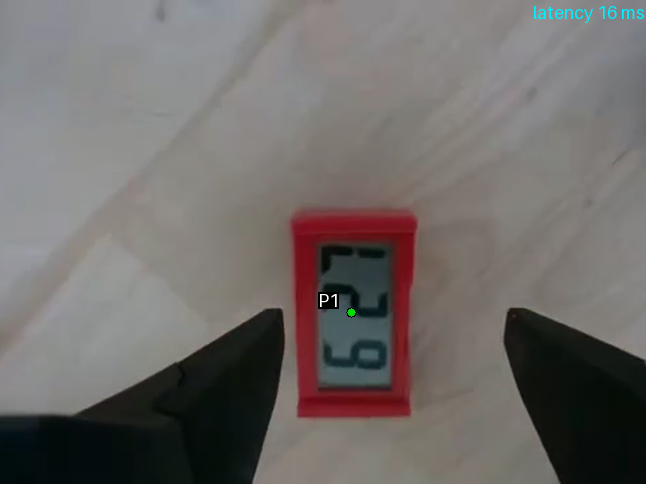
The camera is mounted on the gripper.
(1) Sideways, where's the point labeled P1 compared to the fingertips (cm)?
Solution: 1.0 to the left
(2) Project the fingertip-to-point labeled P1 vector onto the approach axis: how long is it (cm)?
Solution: 1.3
